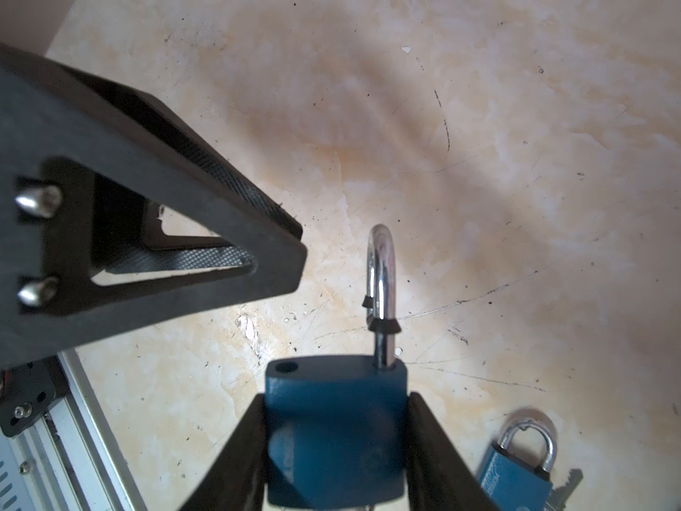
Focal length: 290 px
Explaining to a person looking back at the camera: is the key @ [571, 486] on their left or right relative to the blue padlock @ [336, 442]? left
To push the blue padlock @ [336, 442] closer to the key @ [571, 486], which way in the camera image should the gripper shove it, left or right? right
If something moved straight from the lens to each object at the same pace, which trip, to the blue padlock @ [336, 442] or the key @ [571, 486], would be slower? the key
